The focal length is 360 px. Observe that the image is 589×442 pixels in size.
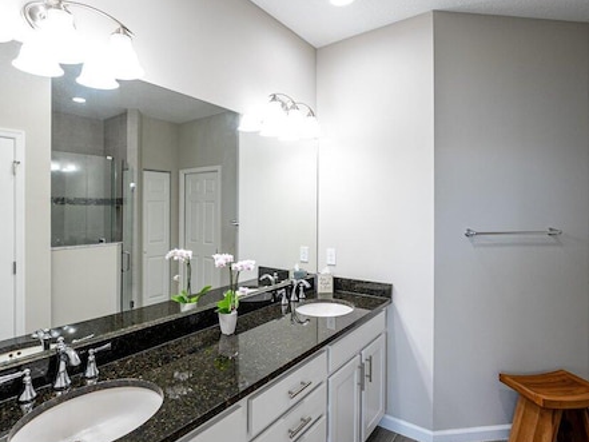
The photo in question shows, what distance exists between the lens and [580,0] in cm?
235

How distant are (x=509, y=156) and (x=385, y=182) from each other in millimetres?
784

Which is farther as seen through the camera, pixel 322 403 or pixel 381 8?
pixel 381 8

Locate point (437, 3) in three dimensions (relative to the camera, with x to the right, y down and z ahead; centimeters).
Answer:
(86, -134, 230)

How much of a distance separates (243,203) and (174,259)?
2.06 ft

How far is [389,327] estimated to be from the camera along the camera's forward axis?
8.51 ft

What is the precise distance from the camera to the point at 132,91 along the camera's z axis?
1.49 metres

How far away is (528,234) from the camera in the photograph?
2541 mm

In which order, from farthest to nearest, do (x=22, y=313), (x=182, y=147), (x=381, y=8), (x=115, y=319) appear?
1. (x=381, y=8)
2. (x=182, y=147)
3. (x=115, y=319)
4. (x=22, y=313)

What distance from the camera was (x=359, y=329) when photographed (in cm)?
215

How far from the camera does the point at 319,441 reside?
1741mm

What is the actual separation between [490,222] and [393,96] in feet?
3.40

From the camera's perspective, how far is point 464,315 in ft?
8.13

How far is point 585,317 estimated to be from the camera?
8.83 ft

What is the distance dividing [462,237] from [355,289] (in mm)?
778

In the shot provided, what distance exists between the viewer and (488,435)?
8.27ft

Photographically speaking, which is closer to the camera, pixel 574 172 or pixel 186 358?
pixel 186 358

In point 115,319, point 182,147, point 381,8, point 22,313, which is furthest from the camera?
point 381,8

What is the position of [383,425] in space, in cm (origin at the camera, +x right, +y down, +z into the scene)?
(59, 138, 261)

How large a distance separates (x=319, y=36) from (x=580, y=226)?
2.20 m

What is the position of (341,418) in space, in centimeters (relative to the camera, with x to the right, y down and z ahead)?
(22, 100, 194)

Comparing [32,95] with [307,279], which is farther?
[307,279]

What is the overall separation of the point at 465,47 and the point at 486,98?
36 cm
